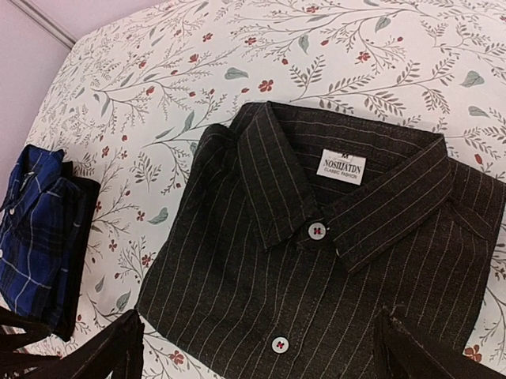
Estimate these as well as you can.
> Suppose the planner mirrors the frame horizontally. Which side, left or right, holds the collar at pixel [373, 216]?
left
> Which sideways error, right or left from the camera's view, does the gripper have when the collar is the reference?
left
